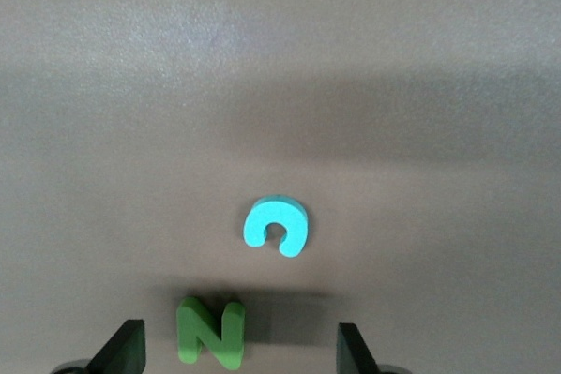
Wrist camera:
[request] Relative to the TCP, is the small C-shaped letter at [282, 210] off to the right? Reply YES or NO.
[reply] YES
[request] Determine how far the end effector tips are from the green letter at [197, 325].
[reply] 2.1 cm
